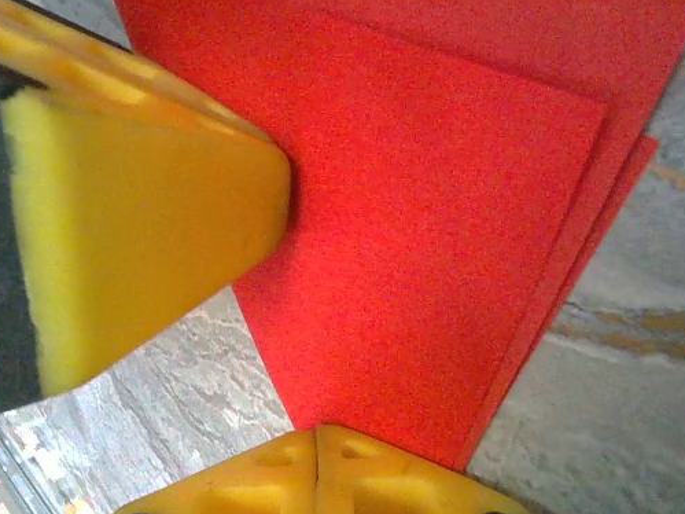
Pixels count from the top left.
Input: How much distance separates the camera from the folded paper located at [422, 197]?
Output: 6.7 centimetres
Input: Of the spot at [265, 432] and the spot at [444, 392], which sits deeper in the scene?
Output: the spot at [265, 432]
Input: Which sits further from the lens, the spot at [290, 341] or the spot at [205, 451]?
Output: the spot at [205, 451]
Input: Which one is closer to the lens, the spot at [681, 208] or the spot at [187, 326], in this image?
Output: the spot at [681, 208]
